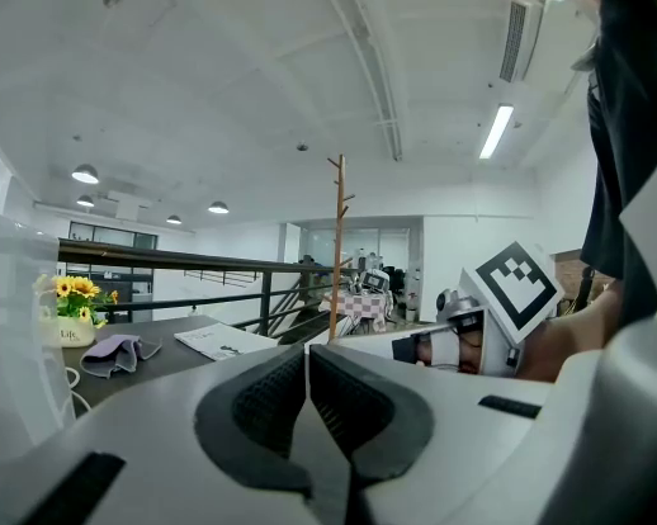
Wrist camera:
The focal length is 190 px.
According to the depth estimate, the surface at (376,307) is 1.84 m from the camera.
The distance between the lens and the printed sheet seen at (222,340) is 0.50 m.
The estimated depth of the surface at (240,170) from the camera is 4.42 m.
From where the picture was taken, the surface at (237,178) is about 4.78 m away.
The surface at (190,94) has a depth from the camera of 1.95 m.
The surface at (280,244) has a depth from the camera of 4.56 m.
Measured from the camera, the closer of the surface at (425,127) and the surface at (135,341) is the surface at (135,341).
